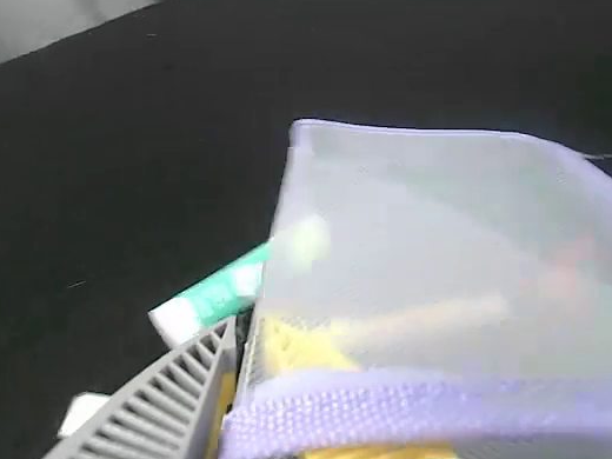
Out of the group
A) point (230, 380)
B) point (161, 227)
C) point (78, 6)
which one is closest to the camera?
point (230, 380)

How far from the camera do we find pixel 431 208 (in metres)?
0.250

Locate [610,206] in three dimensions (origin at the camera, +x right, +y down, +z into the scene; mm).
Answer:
(132, -10, 235)

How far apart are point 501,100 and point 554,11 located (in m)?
0.099

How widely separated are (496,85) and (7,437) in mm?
312

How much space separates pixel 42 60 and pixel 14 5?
0.546 feet

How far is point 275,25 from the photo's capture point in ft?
1.324

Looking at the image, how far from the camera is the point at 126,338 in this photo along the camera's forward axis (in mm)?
249

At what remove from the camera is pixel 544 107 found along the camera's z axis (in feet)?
0.997

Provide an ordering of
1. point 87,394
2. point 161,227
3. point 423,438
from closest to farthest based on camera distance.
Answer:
point 423,438 < point 87,394 < point 161,227

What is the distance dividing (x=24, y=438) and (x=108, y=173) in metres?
0.159

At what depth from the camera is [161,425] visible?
0.092m

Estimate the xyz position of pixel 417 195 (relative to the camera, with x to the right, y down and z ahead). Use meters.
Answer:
(0.053, -0.016, 0.257)

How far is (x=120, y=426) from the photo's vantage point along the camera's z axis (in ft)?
0.295

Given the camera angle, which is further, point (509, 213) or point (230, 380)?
point (509, 213)

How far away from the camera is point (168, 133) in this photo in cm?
34.2

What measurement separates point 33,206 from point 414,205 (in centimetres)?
22.3

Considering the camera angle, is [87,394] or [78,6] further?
[78,6]

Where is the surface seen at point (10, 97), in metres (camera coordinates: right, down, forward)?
(-0.221, -0.099, 0.400)

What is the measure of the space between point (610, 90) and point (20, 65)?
0.423 m

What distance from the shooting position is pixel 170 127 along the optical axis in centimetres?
34.5

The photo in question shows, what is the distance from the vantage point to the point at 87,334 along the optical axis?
25.4cm

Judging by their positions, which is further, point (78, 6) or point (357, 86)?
point (78, 6)
